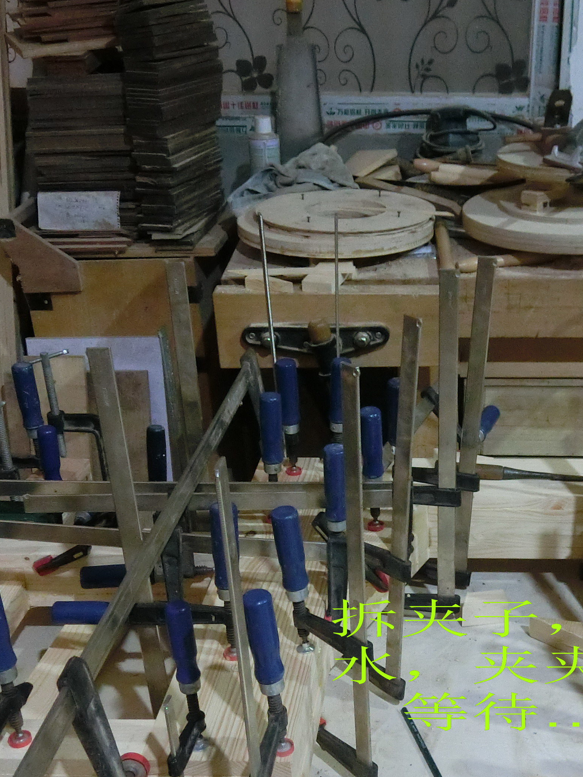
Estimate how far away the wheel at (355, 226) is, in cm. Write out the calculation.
Edges: (237, 222), (439, 213)
Physical span ≈ 40.5 cm
Span in the image = √((439 - 237)² + (222 - 213)²) = 202 px
Focal length ≈ 1080 px
Depth = focal length · physical span / span in the image = 1080 · 40.5 / 202 = 216.5 cm
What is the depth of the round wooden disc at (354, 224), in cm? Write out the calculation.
Edges: (237, 225), (438, 213)
Physical span ≈ 40.4 cm
Span in the image = √((438 - 237)² + (225 - 213)²) = 201 px
Depth = focal length · physical span / span in the image = 1080 · 40.4 / 201 = 217.1 cm
